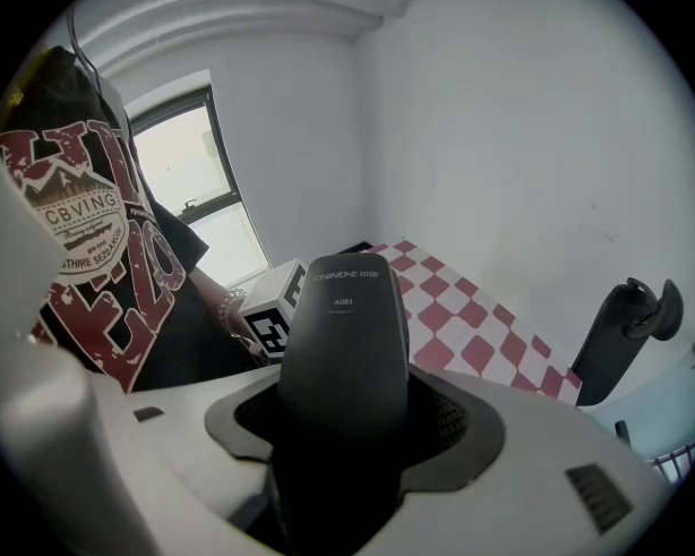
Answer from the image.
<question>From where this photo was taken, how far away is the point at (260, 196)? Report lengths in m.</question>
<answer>That's 1.075 m.</answer>
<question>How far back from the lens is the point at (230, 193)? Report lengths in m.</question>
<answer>1.154 m.</answer>
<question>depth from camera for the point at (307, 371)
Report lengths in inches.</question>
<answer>The depth is 2.9 in.</answer>
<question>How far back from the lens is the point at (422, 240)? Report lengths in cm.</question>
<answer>121.5 cm or so.</answer>
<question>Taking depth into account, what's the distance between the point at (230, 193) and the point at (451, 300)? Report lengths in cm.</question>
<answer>Best guess: 162.3 cm.</answer>
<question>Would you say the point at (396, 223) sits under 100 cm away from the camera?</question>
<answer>nope</answer>
